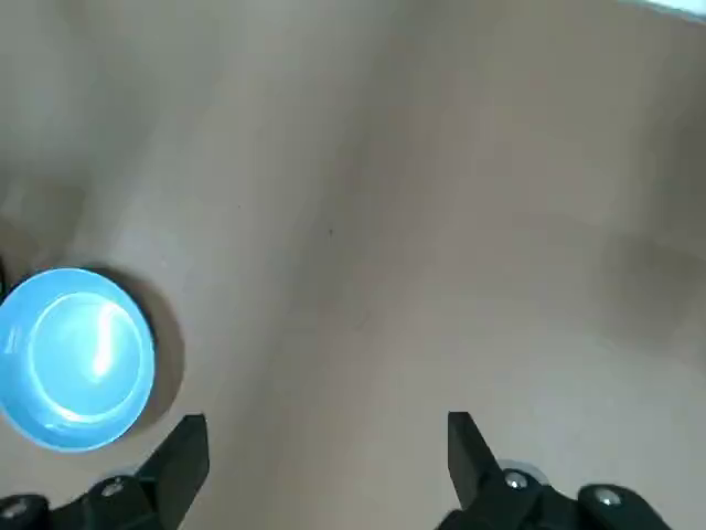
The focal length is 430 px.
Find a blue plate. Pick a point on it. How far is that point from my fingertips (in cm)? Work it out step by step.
Where the fingertips would meet: at (331, 416), depth ≈ 15.6 cm
Blue plate: at (77, 347), depth ≈ 48.5 cm
Ahead = object depth - fingertip depth = 48.5 - 15.6 = 32.9 cm
Right of the fingertips ≈ -30.8 cm
Down from the fingertips ≈ 3.7 cm
Straight-line distance = √(ahead² + right² + down²) = √(32.9² + (-30.8)² + 3.7²) = 45.2 cm
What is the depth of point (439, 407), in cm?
43.5
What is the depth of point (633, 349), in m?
0.411
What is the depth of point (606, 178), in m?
0.411
